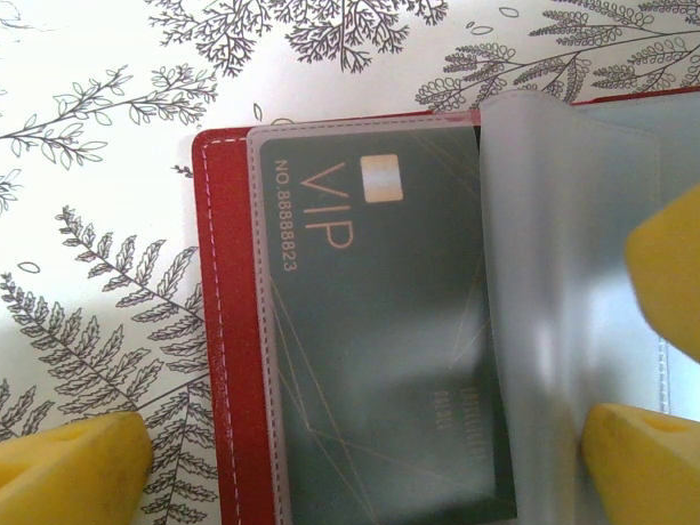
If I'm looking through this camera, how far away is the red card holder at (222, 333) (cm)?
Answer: 9.4 cm
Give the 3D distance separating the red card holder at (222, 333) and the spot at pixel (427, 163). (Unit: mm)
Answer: 59 mm
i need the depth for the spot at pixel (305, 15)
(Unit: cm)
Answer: 12.2 cm
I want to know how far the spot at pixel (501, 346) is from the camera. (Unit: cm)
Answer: 9.1 cm
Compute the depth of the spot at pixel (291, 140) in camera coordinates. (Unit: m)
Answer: 0.101 m
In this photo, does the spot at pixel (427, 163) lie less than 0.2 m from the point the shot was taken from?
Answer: yep
